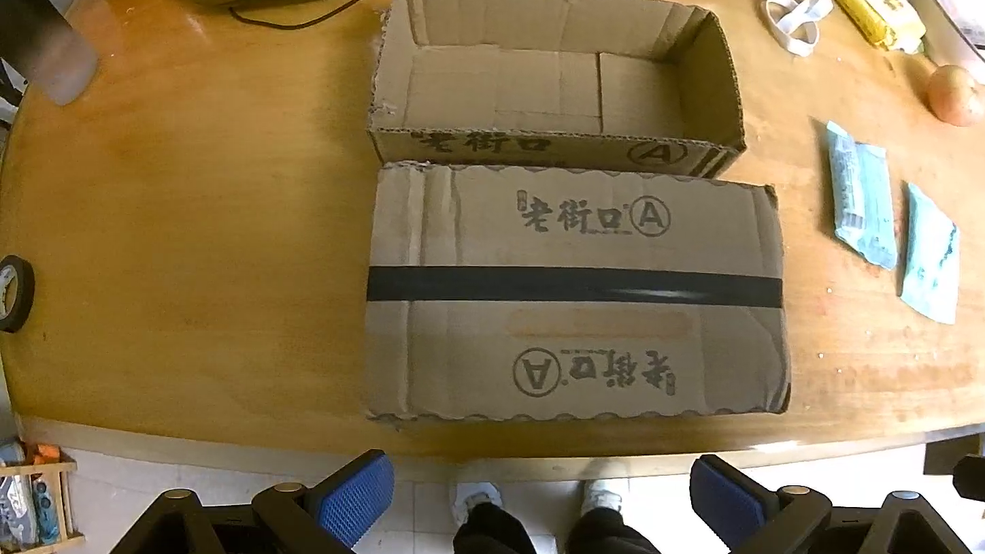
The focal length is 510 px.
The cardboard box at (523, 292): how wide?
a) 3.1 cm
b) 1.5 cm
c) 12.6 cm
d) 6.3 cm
c
